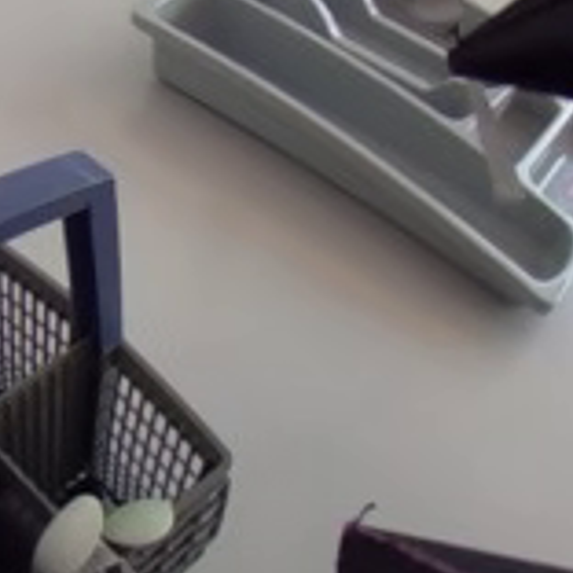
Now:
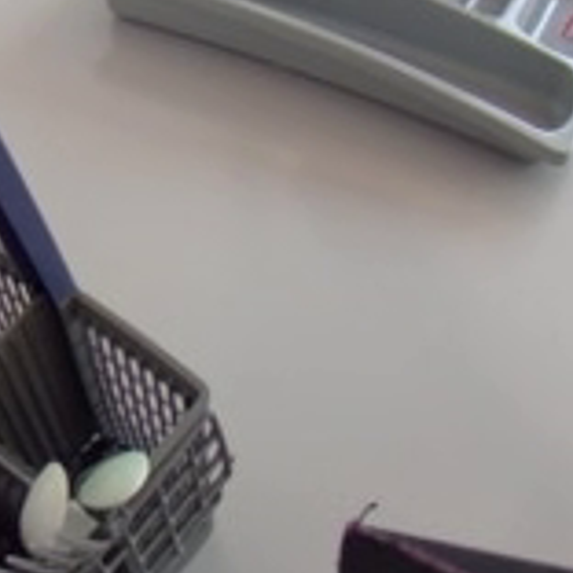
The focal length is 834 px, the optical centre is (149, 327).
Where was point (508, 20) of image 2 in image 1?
[521, 168]
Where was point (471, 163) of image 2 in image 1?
[458, 293]
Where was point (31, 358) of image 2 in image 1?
[61, 393]
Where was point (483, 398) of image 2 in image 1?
[436, 509]
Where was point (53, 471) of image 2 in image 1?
[86, 505]
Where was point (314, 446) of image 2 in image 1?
[279, 523]
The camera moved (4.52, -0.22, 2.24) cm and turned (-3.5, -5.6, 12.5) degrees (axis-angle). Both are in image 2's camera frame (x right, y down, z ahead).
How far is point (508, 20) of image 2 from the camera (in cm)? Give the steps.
Same point in image 1: (521, 168)
Lens distortion: too large to triangulate
Depth: about 47.9 cm
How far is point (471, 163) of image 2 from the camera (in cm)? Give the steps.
Same point in image 1: (458, 293)
Lens distortion: too large to triangulate
Depth: about 46.6 cm
